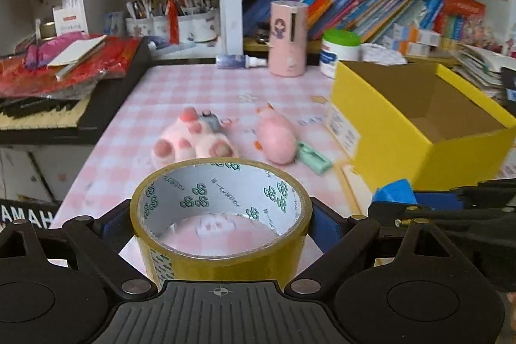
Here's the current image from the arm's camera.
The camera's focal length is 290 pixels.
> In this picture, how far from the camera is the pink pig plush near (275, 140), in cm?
37.0 cm.
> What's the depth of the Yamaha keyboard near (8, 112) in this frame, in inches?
19.0 in.
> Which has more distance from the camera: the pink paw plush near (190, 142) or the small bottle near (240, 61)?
The small bottle.
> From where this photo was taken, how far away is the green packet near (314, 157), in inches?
15.1 in.
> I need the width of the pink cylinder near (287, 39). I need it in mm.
83 mm.
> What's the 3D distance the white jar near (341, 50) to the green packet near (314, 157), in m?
0.322 m.
